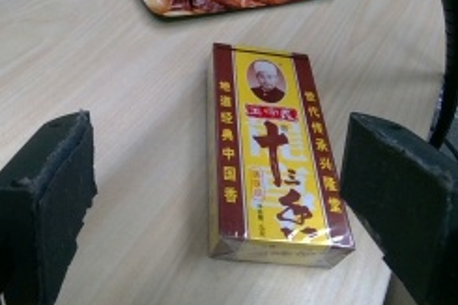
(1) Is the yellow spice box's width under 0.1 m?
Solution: yes
